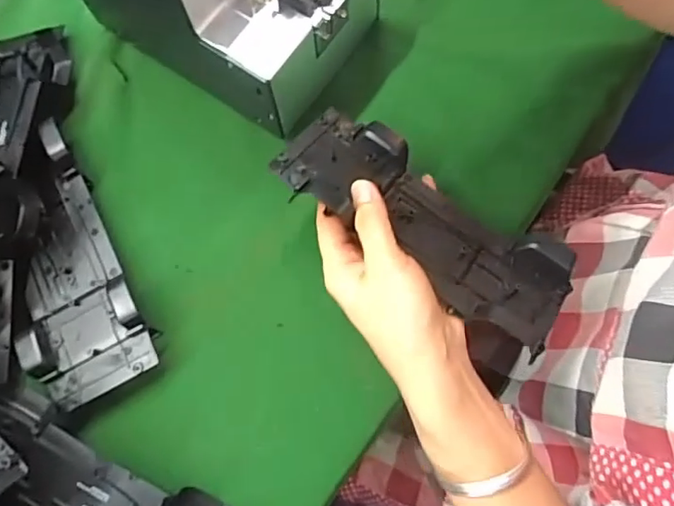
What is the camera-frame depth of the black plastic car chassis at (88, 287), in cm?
35.5
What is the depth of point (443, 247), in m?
0.32
